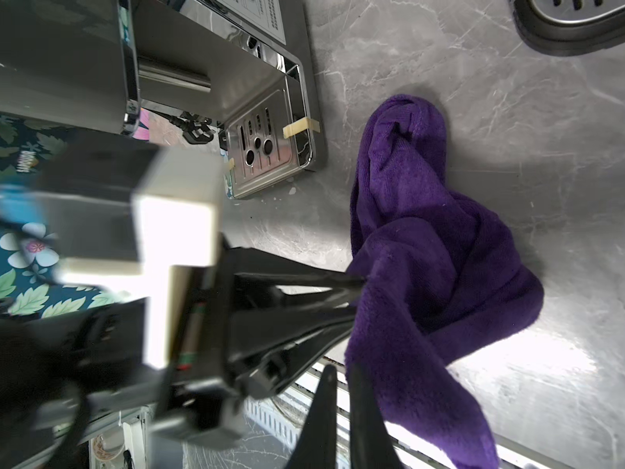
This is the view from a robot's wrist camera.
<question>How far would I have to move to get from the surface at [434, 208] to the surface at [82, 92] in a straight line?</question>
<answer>Approximately 21.6 cm</answer>
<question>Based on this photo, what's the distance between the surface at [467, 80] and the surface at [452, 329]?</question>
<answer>Approximately 18.6 cm</answer>
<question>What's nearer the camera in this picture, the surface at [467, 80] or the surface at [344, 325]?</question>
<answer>The surface at [344, 325]</answer>
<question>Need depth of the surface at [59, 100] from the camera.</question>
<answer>Approximately 14.1 cm</answer>
